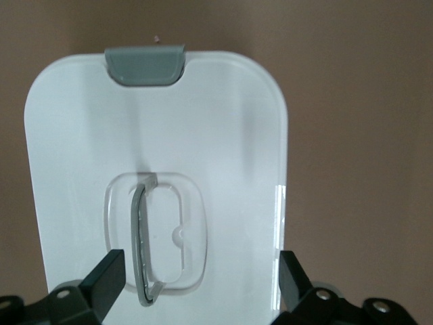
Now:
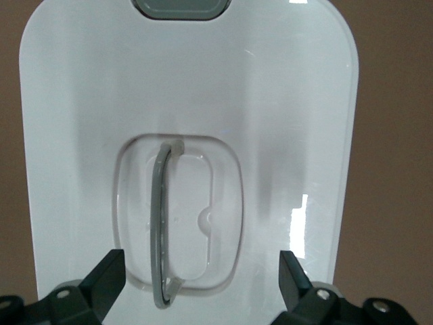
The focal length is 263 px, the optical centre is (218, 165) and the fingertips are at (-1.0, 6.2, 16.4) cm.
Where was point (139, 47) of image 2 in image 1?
[117, 109]
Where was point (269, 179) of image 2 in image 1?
[224, 202]
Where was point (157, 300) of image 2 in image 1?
[141, 300]
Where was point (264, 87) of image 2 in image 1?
[215, 133]
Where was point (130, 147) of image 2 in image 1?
[115, 183]
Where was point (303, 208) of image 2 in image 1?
[252, 223]
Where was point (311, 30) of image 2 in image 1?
[246, 87]
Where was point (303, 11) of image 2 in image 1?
[238, 74]
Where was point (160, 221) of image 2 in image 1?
[140, 240]
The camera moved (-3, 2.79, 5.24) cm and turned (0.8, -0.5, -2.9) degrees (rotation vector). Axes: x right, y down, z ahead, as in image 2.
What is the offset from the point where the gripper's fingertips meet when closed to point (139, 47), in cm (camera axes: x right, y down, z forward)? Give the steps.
Same point in image 1: (117, 109)
Lens distortion: small
With the camera's turn undone = (117, 109) rotated by (-0.8, 0.5, 2.9) degrees = (123, 108)
Shift in y = 108 - 47 = 61 px
Pixels from centre = 108 - 165 = -57 px
Depth = (focal length · move down - pixels from centre · move ahead) / shift = (263 · 2.79 - (-57) · 5.24) / 61 = (733.77 - (-298.68)) / 61 = 1032.45 / 61 = 16.9 cm
Right of the camera = (x - centre x) · depth / focal length = (139 - 218) · 16.9 / 263 = -5.1 cm
Down from the camera = (y - centre y) · depth / focal length = (47 - 165) · 16.9 / 263 = -7.6 cm
From the fingertips = (right, down, depth) - fingertips = (-5.1, -7.6, 16.9) - (-1.0, 6.2, 16.4) = (-4.1, -13.8, 0.5) cm
Between the fingers? no
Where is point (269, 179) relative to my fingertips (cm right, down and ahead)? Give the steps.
Same point in image 1: (224, 202)
Lens distortion: small
With the camera's turn undone = (224, 202) rotated by (-0.8, 0.5, 2.9) degrees = (224, 206)
Shift in x = 224 - 269 = -45 px
Pixels from centre = 224 - 218 = 6 px
Depth = (focal length · move right - pixels from centre · move ahead) / shift = (263 · (-3) - 6 · 5.24) / (-45) = (-789 - 31.44) / (-45) = -820.44 / (-45) = 18.2 cm
Right of the camera = (x - centre x) · depth / focal length = (269 - 218) · 18.2 / 263 = 3.5 cm
Down from the camera = (y - centre y) · depth / focal length = (179 - 165) · 18.2 / 263 = 1.0 cm
From the fingertips = (right, down, depth) - fingertips = (3.5, 1.0, 18.2) - (-1.0, 6.2, 16.4) = (4.5, -5.2, 1.8) cm
Between the fingers? no
